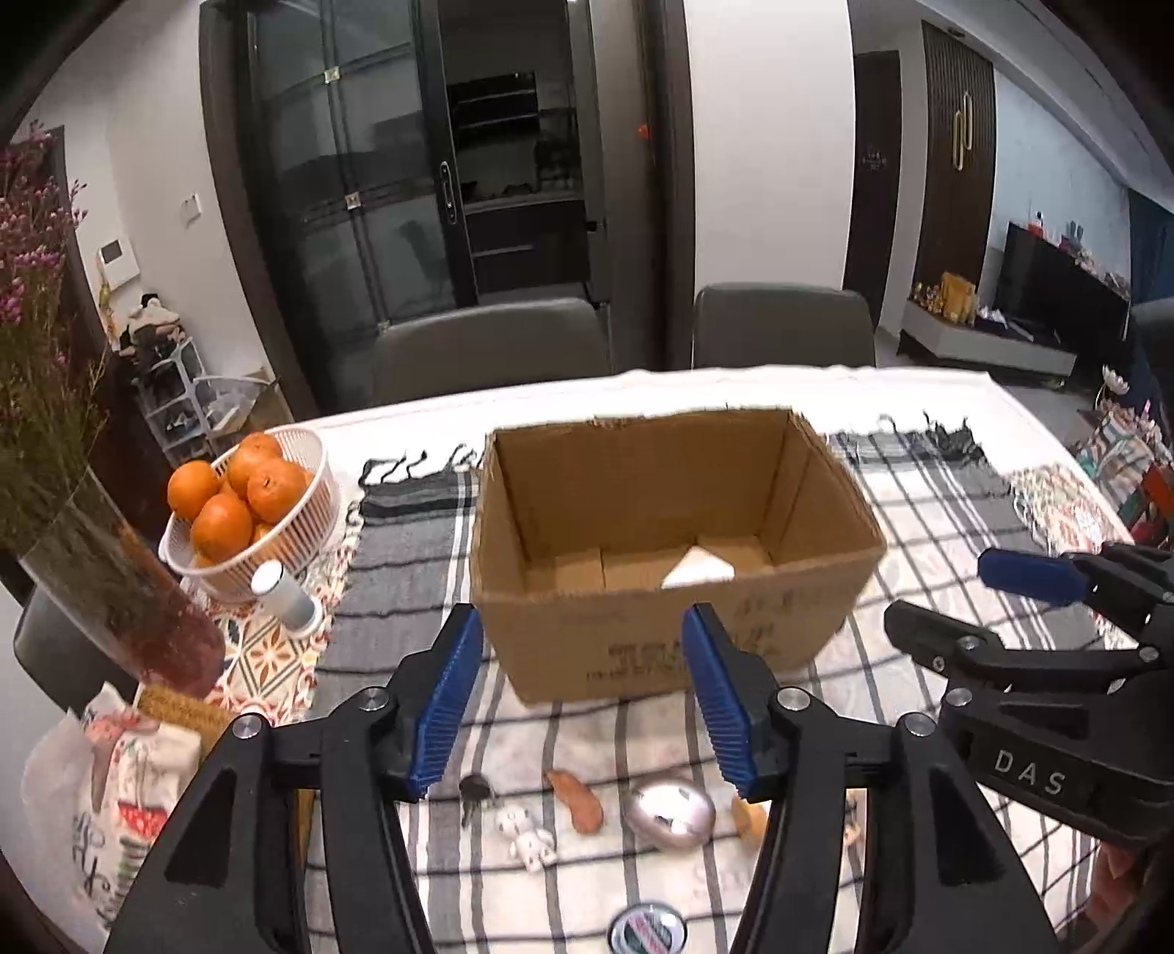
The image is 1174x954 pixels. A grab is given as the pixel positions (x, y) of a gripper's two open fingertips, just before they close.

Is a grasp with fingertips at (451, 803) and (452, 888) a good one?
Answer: No

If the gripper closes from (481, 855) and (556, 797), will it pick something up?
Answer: Yes

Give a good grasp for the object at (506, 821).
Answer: [[506, 800], [550, 877]]

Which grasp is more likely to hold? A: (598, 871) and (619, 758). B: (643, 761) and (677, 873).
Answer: B

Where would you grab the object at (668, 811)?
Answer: [[666, 763], [672, 867]]

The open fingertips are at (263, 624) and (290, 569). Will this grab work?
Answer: Yes

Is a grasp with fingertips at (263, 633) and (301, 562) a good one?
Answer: Yes

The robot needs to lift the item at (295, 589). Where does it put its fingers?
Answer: [[262, 619], [305, 576]]

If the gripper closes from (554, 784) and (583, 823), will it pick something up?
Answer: No

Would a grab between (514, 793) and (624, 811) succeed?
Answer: No

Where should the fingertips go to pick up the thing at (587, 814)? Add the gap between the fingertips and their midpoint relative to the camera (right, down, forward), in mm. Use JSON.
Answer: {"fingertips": [[549, 812], [605, 783]], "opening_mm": 44, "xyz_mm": [-3, 204, 260]}

